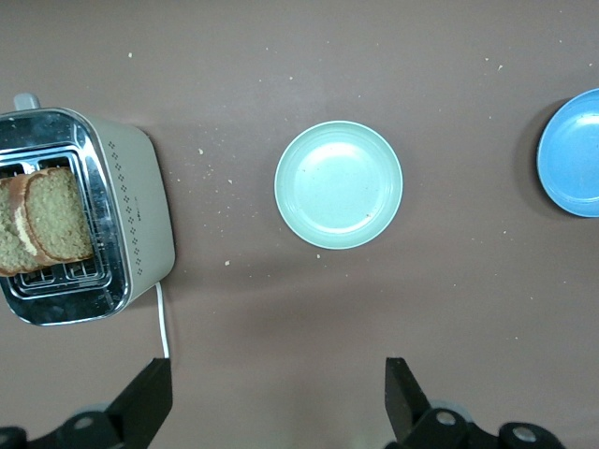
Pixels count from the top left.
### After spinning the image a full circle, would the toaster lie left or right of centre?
left

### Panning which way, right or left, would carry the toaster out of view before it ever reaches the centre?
right

